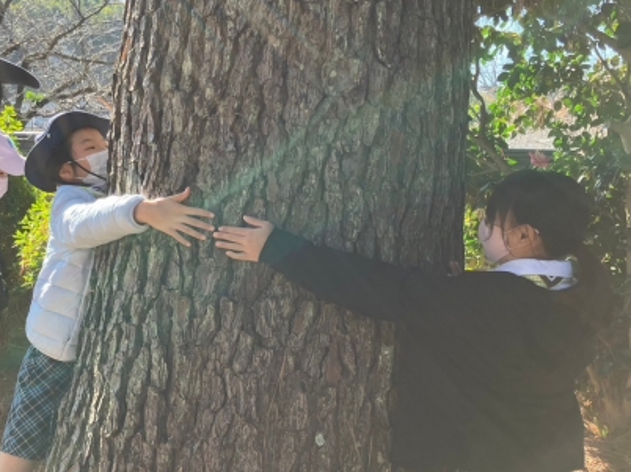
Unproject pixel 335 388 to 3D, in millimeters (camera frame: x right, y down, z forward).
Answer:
(47, 373, 1940)

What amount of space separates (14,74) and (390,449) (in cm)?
128

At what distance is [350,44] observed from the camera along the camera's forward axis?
1.90 meters

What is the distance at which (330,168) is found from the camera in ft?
6.31

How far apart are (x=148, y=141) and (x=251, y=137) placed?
28 cm

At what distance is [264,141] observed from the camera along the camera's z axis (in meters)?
1.89

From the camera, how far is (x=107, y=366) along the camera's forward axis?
78.2 inches

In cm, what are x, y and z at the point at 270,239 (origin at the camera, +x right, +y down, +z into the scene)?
(-11, 1, 185)

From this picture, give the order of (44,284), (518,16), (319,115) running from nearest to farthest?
(319,115) < (44,284) < (518,16)

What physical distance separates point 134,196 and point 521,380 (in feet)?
3.61

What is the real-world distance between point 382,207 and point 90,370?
0.88m

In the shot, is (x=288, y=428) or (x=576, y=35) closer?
(x=288, y=428)

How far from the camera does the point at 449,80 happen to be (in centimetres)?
210

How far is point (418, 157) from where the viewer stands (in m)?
2.05

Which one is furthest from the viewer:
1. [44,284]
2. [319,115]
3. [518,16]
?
[518,16]

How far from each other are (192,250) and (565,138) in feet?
10.6

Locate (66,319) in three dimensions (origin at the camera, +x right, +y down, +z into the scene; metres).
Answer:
(-0.73, 0.25, 2.28)

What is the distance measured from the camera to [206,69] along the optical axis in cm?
190

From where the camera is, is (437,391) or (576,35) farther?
(576,35)

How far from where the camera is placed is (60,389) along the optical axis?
2.43 meters

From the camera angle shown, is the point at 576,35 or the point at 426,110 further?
the point at 576,35

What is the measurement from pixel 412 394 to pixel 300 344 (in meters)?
0.34

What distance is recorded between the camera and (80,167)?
257 centimetres
